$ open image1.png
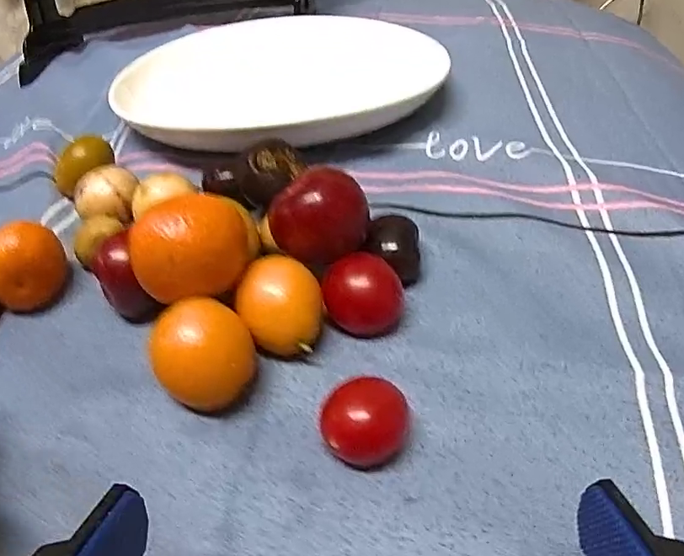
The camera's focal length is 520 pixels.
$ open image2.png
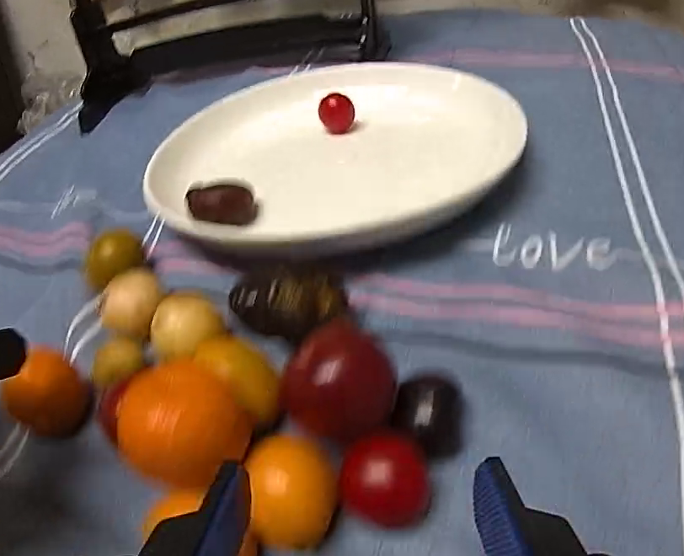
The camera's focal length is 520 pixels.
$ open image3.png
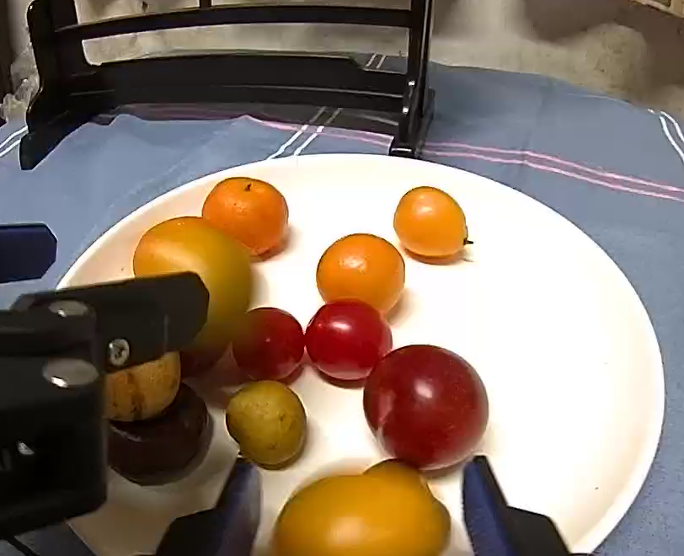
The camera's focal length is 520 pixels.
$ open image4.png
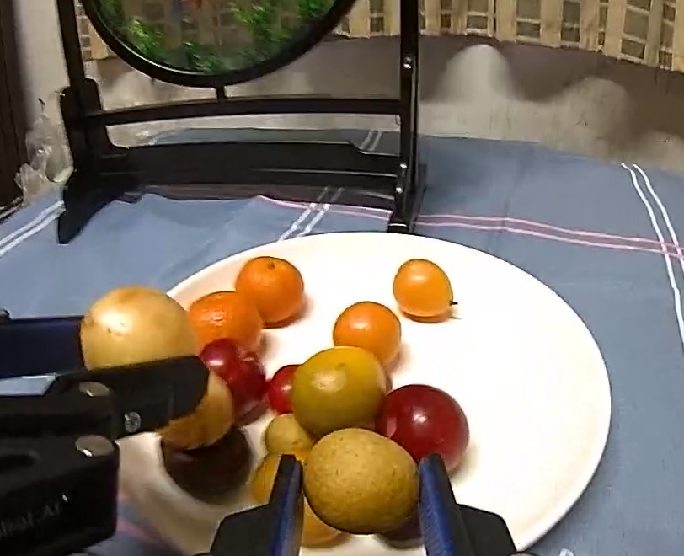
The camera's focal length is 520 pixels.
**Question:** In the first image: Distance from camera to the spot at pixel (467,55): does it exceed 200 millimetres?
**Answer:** Yes.

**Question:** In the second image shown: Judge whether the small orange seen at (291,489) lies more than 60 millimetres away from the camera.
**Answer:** Yes.

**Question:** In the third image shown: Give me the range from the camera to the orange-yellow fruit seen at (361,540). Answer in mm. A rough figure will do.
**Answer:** 115

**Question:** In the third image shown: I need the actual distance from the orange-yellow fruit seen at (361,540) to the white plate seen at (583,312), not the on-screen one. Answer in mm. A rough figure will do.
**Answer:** 151

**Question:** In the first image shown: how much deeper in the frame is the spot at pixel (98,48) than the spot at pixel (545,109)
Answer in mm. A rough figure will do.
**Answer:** 194

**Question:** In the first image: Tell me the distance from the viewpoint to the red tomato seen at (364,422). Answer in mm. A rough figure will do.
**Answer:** 156

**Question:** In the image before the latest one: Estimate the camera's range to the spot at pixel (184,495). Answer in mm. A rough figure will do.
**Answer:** 162

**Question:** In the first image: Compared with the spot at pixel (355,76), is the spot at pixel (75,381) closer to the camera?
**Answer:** Yes.

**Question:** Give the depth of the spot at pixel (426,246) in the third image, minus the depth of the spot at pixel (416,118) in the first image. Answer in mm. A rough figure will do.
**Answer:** -94

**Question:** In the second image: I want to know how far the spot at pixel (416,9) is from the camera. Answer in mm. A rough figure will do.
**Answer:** 1059

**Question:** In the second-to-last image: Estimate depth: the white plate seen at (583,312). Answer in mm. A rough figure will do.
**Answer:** 213

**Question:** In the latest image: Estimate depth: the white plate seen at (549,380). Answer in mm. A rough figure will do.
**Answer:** 254

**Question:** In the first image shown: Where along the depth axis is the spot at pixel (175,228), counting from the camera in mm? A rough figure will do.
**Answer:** 180

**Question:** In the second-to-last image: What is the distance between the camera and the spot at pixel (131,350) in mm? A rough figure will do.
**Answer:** 101

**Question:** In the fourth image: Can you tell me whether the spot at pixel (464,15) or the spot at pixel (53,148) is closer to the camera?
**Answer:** spot at pixel (464,15)

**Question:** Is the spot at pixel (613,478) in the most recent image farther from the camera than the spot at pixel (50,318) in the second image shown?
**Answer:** No.

